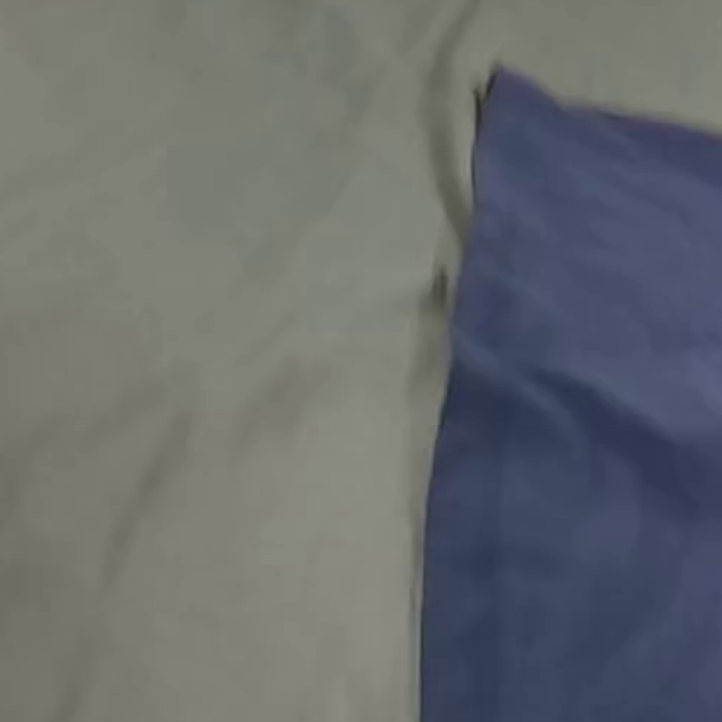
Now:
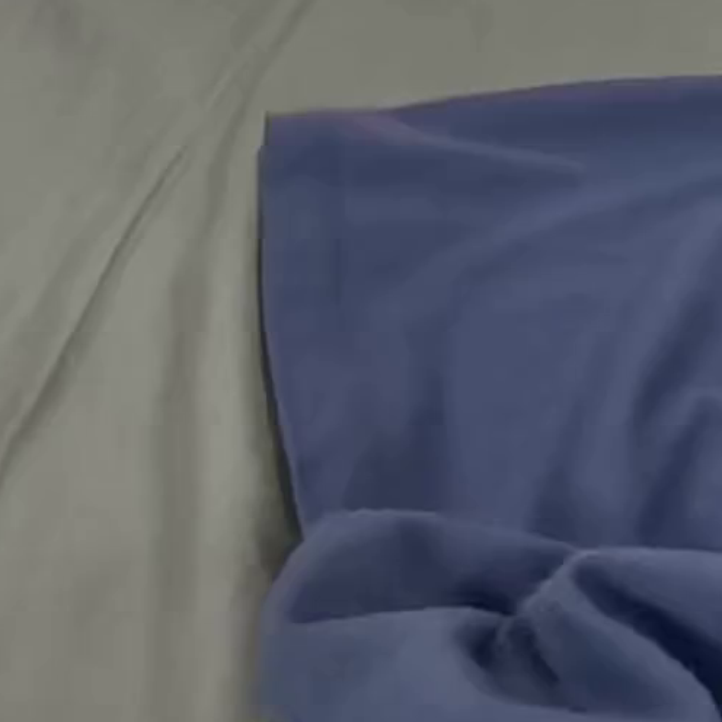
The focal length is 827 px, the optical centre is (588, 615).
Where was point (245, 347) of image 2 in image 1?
[462, 216]
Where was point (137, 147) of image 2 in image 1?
[355, 77]
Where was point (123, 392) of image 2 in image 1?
[379, 218]
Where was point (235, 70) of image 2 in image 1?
[418, 47]
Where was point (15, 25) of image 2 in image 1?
out of view
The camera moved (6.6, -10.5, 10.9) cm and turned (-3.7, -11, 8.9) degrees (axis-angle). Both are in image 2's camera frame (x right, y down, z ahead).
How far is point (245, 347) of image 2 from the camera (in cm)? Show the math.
Match in image 1: (462, 216)
Lens distortion: too large to triangulate
Depth by eye: about 18.4 cm
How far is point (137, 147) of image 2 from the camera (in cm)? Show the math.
Match in image 1: (355, 77)
Lens distortion: too large to triangulate
Depth by eye: about 22.6 cm
